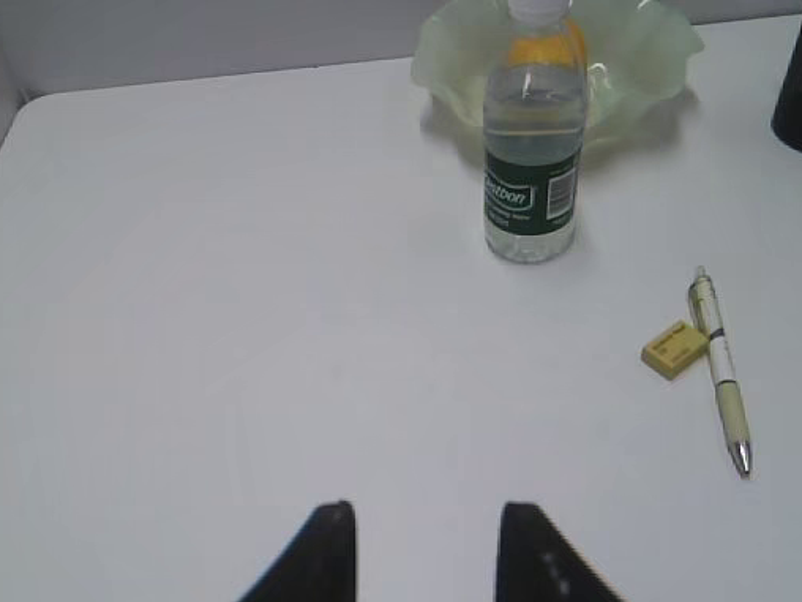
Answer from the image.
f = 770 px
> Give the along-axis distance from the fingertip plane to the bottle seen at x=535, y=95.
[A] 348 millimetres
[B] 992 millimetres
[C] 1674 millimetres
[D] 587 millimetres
A
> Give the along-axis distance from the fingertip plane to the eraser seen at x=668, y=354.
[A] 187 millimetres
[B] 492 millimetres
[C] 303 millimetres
C
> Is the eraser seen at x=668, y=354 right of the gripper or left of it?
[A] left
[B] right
B
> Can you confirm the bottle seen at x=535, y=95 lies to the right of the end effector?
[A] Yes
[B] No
A
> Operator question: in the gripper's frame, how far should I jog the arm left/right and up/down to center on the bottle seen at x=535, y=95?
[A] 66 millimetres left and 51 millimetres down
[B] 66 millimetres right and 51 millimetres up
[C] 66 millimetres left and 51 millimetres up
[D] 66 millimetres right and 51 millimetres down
B
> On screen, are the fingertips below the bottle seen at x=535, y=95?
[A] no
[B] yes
B
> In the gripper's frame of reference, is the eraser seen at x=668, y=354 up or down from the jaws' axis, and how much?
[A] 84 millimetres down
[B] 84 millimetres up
A
